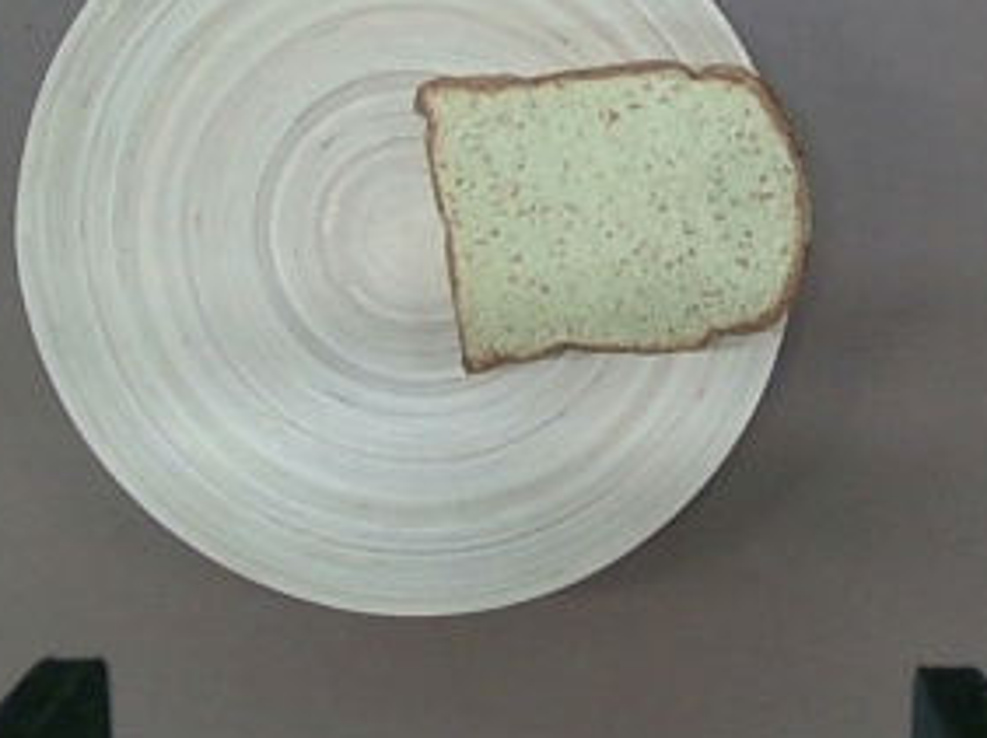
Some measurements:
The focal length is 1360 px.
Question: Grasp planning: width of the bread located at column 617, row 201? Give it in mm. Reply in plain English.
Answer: From the image, the width of the bread located at column 617, row 201 is estimated at 139mm.

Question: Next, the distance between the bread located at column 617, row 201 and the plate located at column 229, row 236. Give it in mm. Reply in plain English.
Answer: The 3D distance between the bread located at column 617, row 201 and the plate located at column 229, row 236 comes to 162mm.

